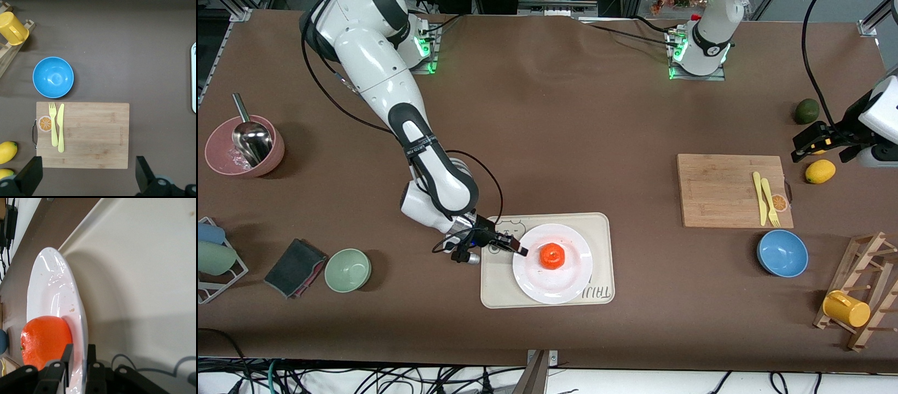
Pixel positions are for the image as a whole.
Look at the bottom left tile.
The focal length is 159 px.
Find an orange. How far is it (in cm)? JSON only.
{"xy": [45, 340], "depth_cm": 18.4}
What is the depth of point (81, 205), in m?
0.208
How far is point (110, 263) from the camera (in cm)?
16.4
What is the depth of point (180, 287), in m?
0.108
